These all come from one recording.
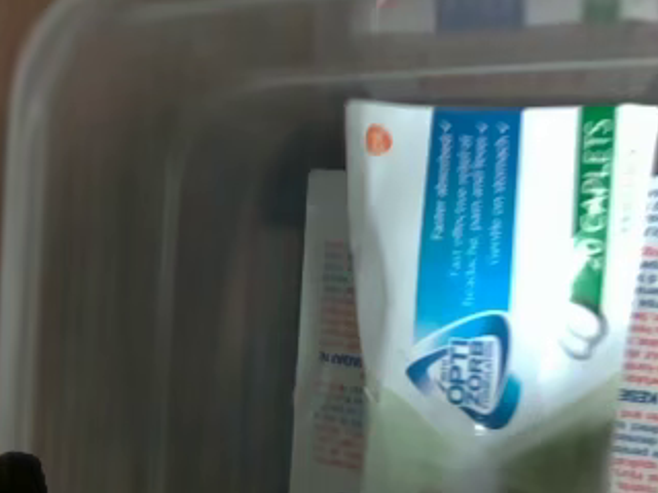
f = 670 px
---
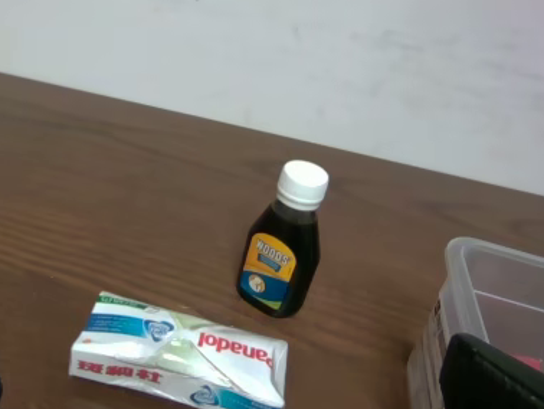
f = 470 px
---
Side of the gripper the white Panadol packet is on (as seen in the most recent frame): left
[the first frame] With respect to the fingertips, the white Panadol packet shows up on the right side of the frame.
